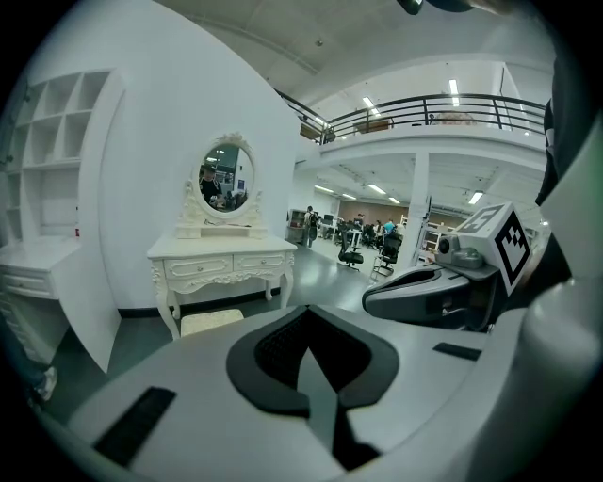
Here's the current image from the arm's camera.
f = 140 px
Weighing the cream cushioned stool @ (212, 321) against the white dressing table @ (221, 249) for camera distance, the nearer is the cream cushioned stool.
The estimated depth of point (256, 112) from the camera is 92.4 centimetres.
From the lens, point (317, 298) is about 183.7 centimetres away.
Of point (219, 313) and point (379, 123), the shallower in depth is point (219, 313).
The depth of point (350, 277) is 278.6 centimetres.
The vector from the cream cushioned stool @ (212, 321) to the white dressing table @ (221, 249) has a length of 42.0 centimetres.
